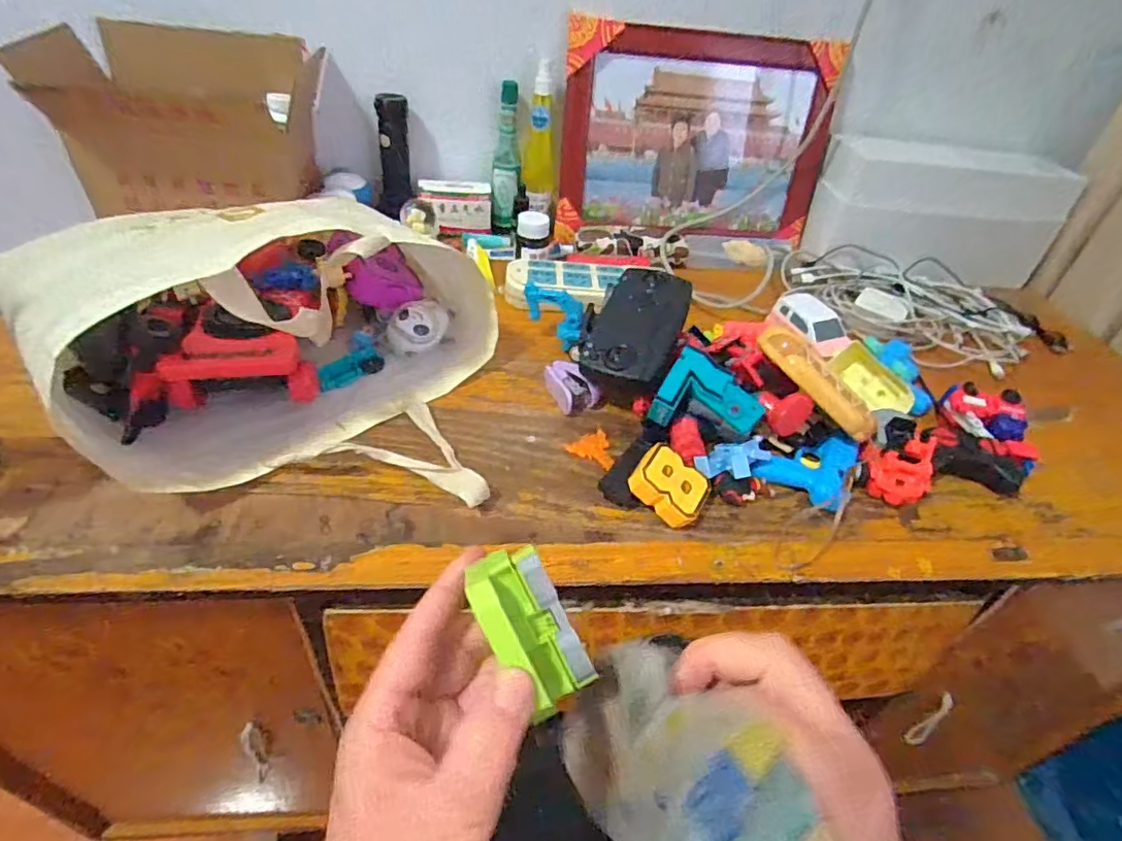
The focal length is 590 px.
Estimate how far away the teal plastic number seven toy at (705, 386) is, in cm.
53.5
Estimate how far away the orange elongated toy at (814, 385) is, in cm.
52.4
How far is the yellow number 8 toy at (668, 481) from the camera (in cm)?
49.4
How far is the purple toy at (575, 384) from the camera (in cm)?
59.3
